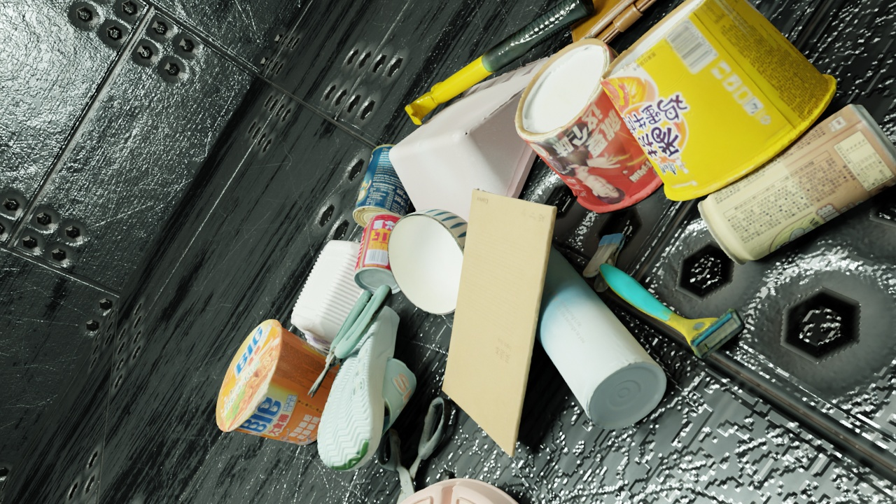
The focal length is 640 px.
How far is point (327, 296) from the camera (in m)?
0.894
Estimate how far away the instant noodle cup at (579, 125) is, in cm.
59.8
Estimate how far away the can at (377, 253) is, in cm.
85.2
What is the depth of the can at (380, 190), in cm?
92.5
